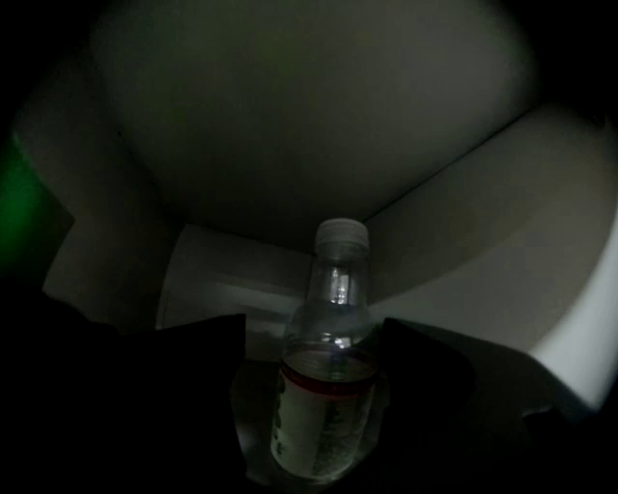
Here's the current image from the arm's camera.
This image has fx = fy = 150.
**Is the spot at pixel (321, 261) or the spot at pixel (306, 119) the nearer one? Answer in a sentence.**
Weighing the spot at pixel (321, 261) against the spot at pixel (306, 119) for camera distance, the nearer is the spot at pixel (306, 119).

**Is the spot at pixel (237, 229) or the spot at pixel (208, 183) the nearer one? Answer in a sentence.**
Weighing the spot at pixel (237, 229) against the spot at pixel (208, 183) for camera distance, the nearer is the spot at pixel (208, 183).

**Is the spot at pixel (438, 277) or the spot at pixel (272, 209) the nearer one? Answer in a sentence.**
Weighing the spot at pixel (438, 277) against the spot at pixel (272, 209) for camera distance, the nearer is the spot at pixel (438, 277).

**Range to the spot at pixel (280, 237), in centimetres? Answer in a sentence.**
From where the picture was taken, the spot at pixel (280, 237) is about 22.7 cm away.

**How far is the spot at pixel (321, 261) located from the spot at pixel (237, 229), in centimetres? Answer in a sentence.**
The actual distance between the spot at pixel (321, 261) and the spot at pixel (237, 229) is close to 17.5 cm.

